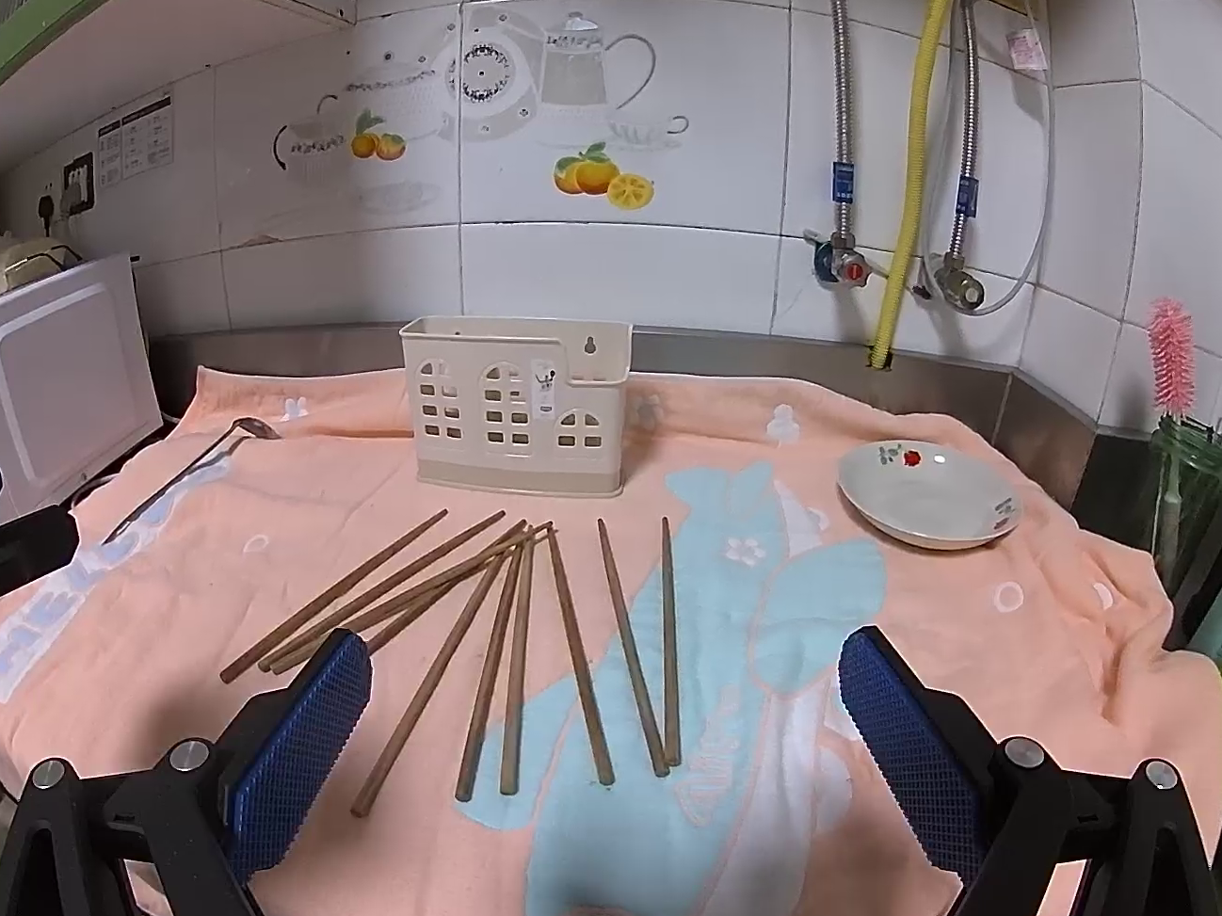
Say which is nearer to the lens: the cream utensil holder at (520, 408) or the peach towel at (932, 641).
That would be the peach towel.
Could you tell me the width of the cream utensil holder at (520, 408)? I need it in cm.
Around 18.9 cm, I'd say.
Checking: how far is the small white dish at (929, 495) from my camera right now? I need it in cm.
The small white dish at (929, 495) sits about 49.9 cm away.
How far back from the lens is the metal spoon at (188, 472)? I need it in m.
It's about 0.492 m away.
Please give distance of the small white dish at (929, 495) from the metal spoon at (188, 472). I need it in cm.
Approximately 74.7 cm.
